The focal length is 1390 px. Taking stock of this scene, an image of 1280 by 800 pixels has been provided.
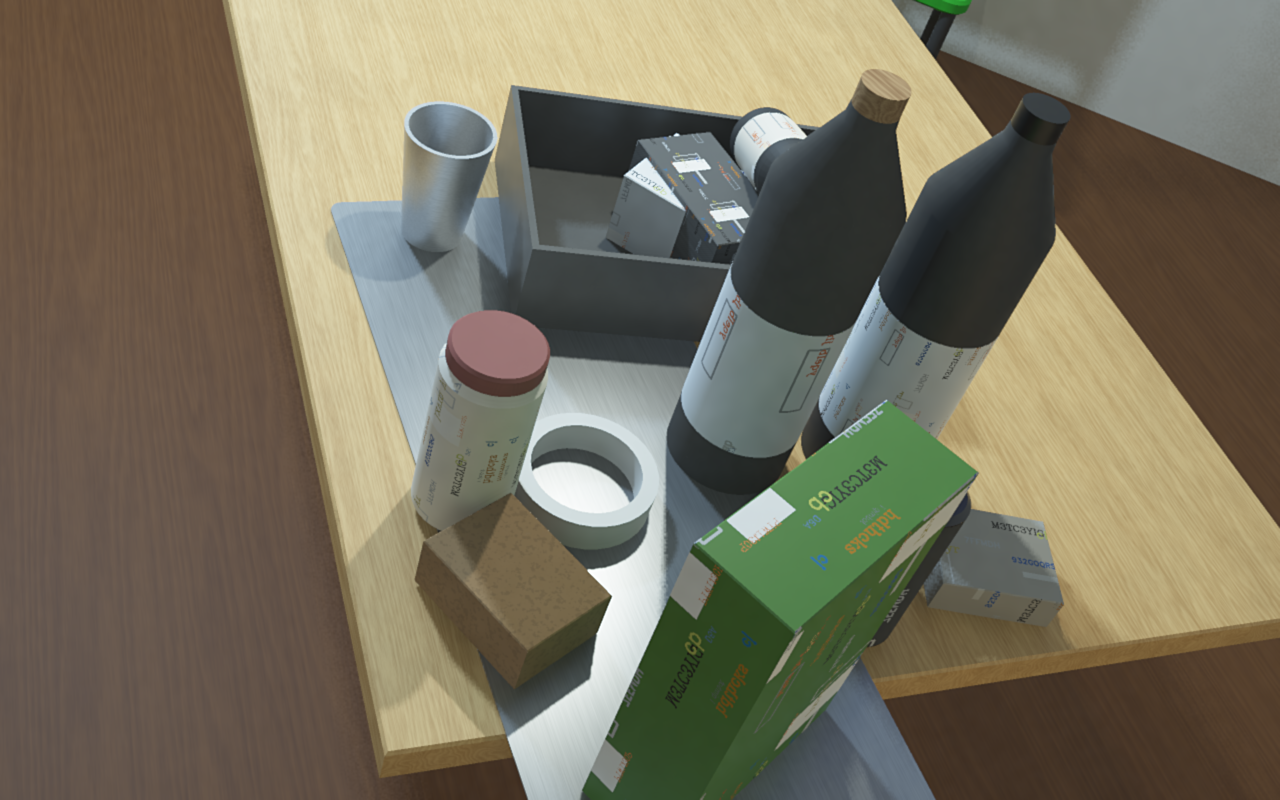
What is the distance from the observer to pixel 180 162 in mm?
2414

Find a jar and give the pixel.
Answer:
[479, 415]

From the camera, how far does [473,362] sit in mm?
786

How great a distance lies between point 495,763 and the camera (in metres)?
1.771

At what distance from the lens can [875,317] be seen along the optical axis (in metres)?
0.917

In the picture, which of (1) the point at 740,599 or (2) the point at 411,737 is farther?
(2) the point at 411,737

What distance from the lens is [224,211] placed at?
235.6cm

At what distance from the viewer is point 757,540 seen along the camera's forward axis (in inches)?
24.93

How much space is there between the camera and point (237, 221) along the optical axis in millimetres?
2347

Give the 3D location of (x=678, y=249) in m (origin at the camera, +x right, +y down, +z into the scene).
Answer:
(0.030, -0.118, 1.087)

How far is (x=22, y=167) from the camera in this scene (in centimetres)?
230.6

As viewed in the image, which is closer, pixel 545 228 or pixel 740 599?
pixel 740 599

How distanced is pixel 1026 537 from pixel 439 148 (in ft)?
1.698

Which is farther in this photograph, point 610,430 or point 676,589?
point 610,430

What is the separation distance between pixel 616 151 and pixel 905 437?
53.7cm

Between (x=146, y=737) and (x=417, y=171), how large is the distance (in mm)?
983

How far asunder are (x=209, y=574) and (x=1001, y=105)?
2.233 metres

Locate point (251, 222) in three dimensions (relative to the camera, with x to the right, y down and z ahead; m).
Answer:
(-0.658, -0.301, 2.354)
